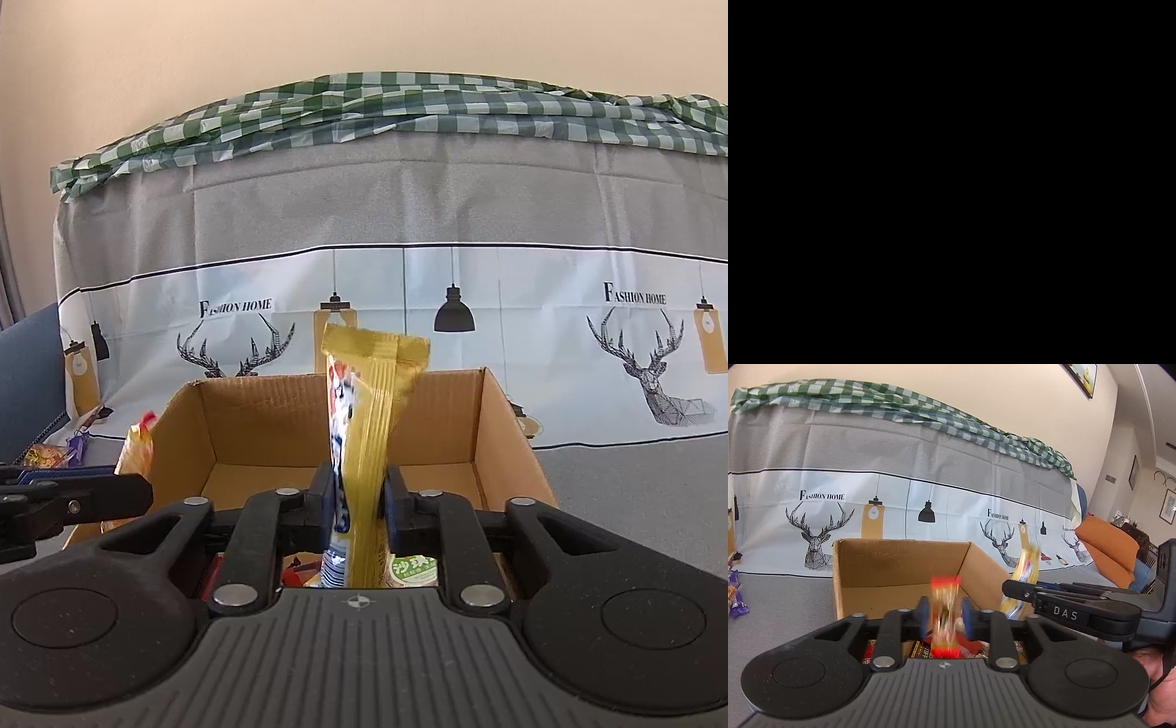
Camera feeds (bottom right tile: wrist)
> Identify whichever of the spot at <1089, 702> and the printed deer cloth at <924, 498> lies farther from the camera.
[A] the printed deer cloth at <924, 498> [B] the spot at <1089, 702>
A
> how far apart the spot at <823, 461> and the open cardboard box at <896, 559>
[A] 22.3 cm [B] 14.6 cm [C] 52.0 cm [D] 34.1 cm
D
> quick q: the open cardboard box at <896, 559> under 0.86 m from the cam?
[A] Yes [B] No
A
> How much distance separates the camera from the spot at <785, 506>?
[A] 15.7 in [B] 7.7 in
A
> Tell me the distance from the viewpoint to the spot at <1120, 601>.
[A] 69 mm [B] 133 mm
B
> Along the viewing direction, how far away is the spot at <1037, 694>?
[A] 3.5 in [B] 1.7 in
B
